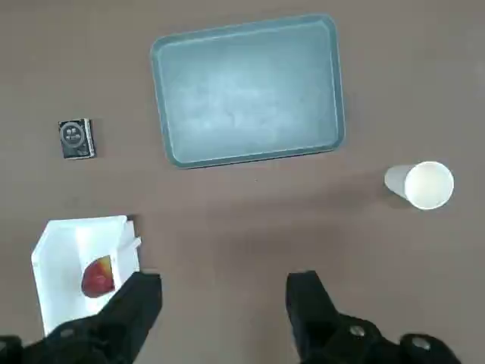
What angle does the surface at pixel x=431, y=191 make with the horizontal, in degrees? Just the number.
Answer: 4
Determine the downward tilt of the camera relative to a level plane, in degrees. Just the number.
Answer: 83
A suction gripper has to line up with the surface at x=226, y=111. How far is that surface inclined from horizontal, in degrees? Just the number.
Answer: 0
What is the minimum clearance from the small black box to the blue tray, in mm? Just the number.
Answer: 134
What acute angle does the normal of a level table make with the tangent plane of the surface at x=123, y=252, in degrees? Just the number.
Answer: 5
